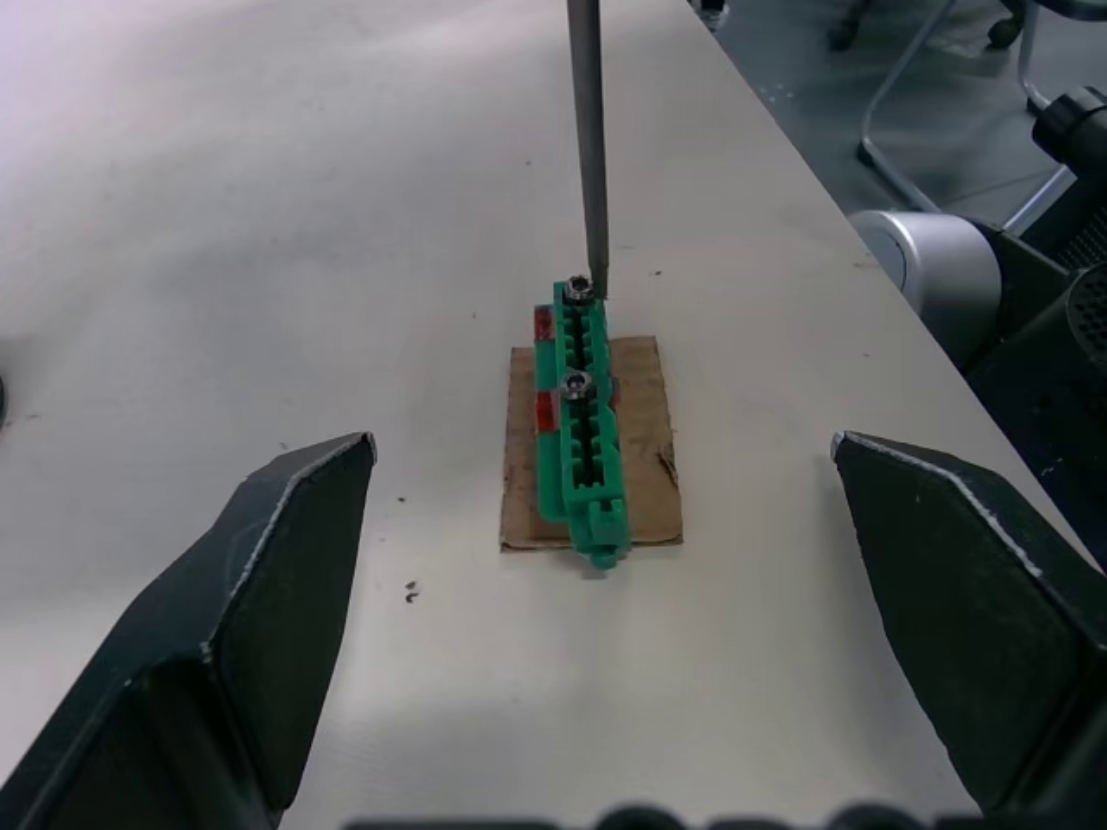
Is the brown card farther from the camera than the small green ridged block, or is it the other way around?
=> The brown card is further away.
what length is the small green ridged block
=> Around 2 in, longest side.
